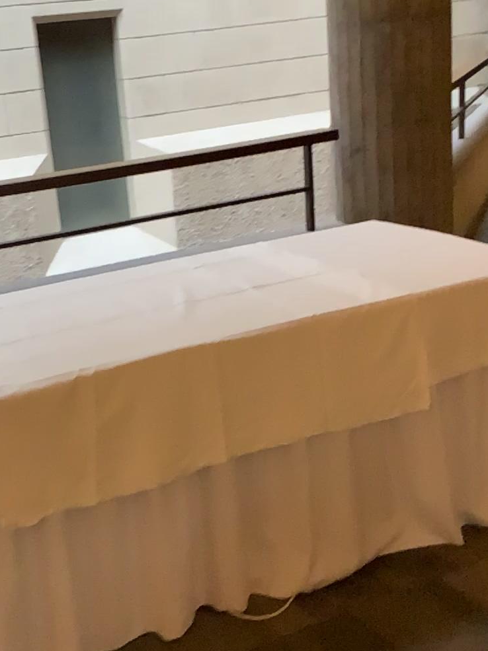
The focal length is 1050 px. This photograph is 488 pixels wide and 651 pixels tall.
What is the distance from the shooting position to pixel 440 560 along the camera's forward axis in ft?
9.67

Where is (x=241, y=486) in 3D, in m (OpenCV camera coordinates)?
(-0.01, 0.41, 2.69)

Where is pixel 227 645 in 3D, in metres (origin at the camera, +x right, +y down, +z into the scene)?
(-0.04, 0.79, 2.59)

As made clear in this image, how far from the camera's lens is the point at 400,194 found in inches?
183

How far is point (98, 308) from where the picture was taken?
287 centimetres

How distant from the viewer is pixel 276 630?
2.65 meters

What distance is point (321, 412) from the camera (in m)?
2.73

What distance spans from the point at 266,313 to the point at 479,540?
3.13 ft

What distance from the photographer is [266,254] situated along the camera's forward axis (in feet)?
11.2

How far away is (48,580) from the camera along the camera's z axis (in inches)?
97.2

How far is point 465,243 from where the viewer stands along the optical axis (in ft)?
11.0

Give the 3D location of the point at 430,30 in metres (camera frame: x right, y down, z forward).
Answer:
(0.79, -1.25, 4.52)

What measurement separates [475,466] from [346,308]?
2.22 ft

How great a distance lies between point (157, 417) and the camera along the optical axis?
8.20ft
